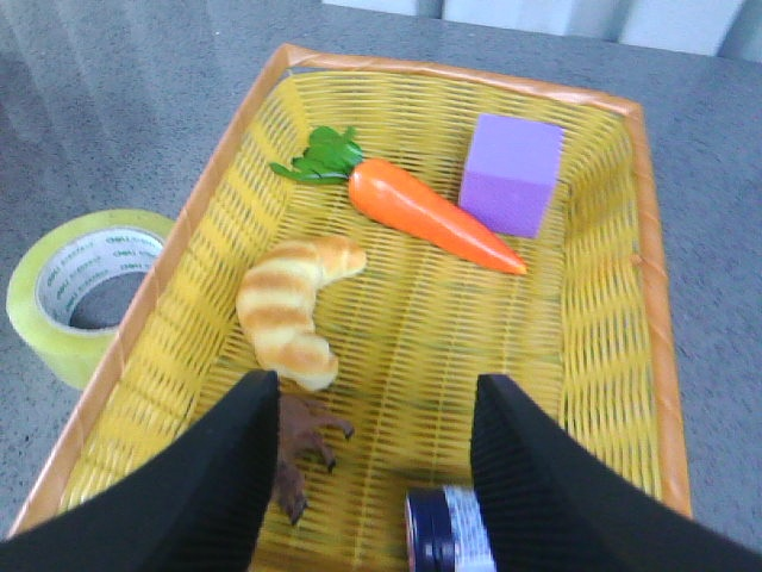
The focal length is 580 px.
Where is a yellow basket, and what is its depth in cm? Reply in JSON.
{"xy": [578, 330], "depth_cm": 37.9}
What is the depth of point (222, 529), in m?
0.06
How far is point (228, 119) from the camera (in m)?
0.51
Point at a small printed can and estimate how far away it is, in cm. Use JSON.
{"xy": [448, 541], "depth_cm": 26.8}
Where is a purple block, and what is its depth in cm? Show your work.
Pixel: (514, 154)
Edge pixels: (499, 231), (521, 120)
Span in the image = sqrt((521 - 499)**2 + (231 - 120)**2) = 113 px
True span ~ 7.9 cm
Distance from the camera = focal length * true span / span in the image = 580 * 7.9 / 113 = 40.5 cm
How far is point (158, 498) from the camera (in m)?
0.07
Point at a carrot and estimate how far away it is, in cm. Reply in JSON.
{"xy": [385, 191], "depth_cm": 41.4}
